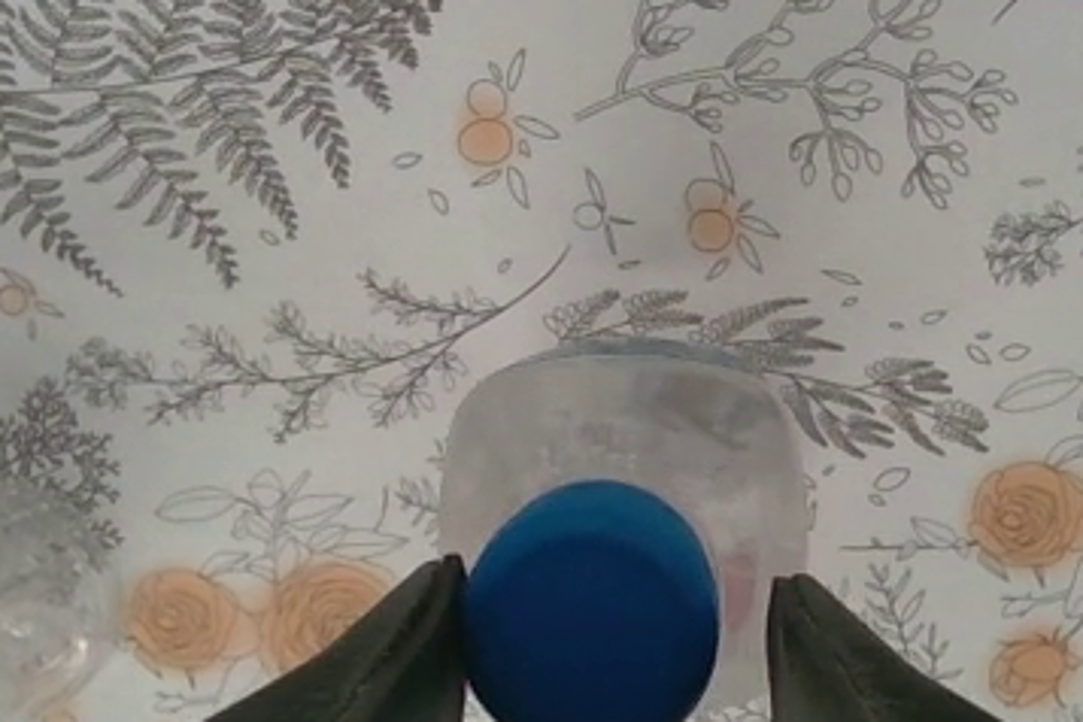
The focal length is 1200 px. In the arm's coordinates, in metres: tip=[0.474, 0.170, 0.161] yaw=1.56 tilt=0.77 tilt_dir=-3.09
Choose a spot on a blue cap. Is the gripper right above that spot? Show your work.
Blue cap: pixel (596, 617)
Where the gripper would land: (617, 594)
Gap right in the image ≈ -0.001 m
Gap up in the image ≈ 0.001 m
Image right, in the arm's axes = (cos(yaw), sin(yaw)) = (cos(1.56), sin(1.56)) = (0.011, 1.000)
Image up, in the arm's axes = (-sin(yaw), cos(yaw)) = (-1.000, 0.011)
Move = gap right * image right + gap up * image up = -0.001 * (0.011, 1.000) + 0.001 * (-1.000, 0.011) = (-0.001, -0.001) m
Goal = tip + move = (0.474, 0.170) + (-0.001, -0.001) = (0.473, 0.169) m
Distance to move = sqrt((-0.001)^2 + (-0.001)^2) = 0.001 m
Lined up (within 0.02 m)? 0.001 < 0.02, so yes
